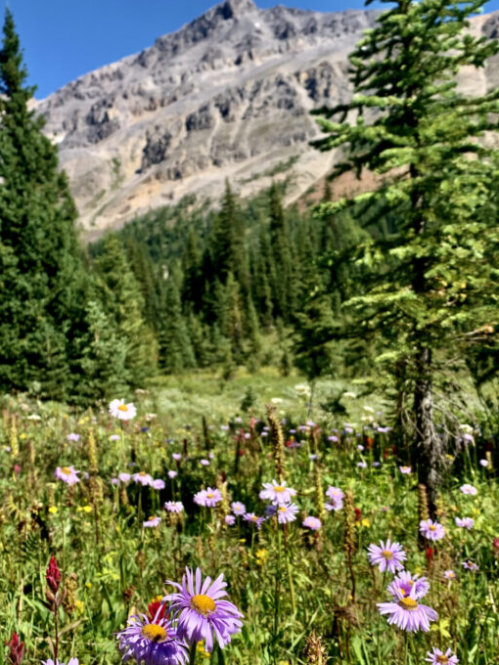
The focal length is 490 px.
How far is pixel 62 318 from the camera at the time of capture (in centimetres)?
1560

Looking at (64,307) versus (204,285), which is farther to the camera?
(204,285)

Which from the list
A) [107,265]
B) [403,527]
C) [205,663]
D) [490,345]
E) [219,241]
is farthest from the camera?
[219,241]

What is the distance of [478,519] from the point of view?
191 inches

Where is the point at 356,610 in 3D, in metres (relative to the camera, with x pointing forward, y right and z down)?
(2.66, 0.60, 1.57)

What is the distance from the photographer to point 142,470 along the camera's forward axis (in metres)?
4.67

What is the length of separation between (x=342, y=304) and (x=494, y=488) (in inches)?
122

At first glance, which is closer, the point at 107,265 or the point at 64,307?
the point at 64,307

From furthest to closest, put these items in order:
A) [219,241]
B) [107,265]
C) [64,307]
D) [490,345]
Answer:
[219,241]
[107,265]
[64,307]
[490,345]

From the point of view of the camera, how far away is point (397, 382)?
5975 mm

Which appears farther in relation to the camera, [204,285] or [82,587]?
[204,285]

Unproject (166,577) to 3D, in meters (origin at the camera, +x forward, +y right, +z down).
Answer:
(2.93, -0.51, 1.53)

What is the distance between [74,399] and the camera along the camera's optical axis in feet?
48.1

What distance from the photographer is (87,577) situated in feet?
10.2

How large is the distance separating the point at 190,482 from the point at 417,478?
2638 mm

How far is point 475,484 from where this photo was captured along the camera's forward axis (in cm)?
635

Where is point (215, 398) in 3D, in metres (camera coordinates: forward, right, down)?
(30.10, -2.10, 4.16)

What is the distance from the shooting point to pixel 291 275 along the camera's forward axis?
230ft

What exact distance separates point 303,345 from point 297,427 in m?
1.23

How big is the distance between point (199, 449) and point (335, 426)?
2.65 m

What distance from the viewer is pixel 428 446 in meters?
5.55

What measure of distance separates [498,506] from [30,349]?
13039mm

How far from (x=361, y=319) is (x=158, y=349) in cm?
4296
